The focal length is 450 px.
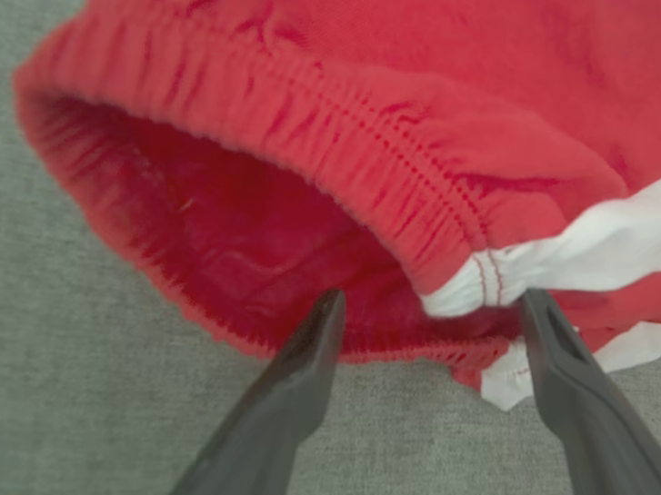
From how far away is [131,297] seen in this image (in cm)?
10.6

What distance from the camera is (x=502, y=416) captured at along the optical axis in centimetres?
11.8

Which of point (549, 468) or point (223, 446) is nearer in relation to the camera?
point (223, 446)

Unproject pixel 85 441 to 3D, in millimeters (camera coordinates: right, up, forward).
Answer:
(-49, -40, 100)

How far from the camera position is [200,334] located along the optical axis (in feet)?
0.355

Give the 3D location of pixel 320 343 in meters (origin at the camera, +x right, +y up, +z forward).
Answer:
(-0.002, -0.018, 0.083)

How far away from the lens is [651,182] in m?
0.115

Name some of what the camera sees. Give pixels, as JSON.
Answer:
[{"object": "elastic waistband", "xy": [320, 124]}]

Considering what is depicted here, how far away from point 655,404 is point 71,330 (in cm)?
16.7

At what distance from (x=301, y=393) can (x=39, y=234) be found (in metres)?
0.067

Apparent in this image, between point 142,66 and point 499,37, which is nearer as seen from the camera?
point 142,66

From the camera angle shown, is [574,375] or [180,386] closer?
[574,375]

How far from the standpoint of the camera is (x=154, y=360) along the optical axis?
104 millimetres

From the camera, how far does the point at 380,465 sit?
11.0cm

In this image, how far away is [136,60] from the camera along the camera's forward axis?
0.239 feet

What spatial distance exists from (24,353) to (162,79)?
0.064 metres

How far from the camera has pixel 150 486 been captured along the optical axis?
0.101 metres
